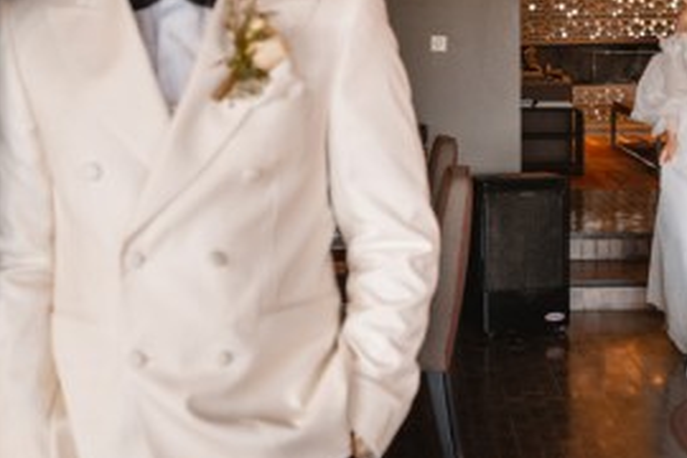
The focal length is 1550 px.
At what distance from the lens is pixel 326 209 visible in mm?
2069

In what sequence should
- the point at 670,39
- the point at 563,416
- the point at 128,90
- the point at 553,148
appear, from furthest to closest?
the point at 553,148 → the point at 670,39 → the point at 563,416 → the point at 128,90

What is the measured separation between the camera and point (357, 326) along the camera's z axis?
6.57 ft

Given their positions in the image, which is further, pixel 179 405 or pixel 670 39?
pixel 670 39

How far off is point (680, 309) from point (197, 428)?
5.66 m

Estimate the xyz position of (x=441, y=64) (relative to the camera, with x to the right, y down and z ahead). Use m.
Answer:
(0.58, -0.98, 9.20)

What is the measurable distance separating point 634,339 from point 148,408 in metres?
5.99

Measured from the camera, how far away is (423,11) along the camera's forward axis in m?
9.18

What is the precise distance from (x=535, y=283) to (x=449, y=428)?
2882mm

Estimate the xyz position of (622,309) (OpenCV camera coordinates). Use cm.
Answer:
(154, 45, 848)

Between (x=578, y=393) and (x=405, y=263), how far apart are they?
185 inches

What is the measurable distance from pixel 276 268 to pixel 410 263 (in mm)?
177

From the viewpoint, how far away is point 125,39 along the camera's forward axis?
75.5 inches

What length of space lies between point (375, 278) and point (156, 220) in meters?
0.30

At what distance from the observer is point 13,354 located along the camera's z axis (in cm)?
195

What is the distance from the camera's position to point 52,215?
1.97m

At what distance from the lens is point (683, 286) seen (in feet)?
23.9

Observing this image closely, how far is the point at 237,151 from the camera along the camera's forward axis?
6.30 ft

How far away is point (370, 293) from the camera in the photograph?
2.01 m

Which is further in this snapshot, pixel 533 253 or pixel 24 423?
pixel 533 253

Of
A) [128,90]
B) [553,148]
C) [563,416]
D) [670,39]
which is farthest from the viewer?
[553,148]

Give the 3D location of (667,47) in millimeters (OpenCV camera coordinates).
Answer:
(1563, -878, 7352)

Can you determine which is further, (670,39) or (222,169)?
(670,39)
